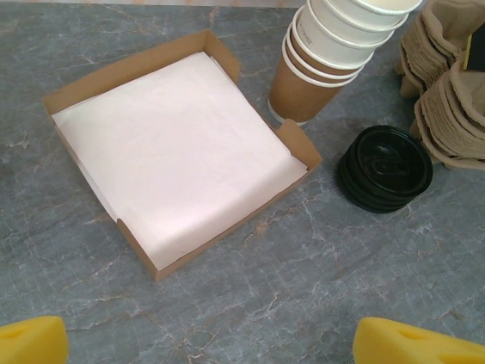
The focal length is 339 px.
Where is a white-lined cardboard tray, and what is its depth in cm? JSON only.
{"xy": [299, 143], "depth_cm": 37.0}
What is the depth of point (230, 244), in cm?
36.2
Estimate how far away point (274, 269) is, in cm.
35.9
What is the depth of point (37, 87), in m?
0.396
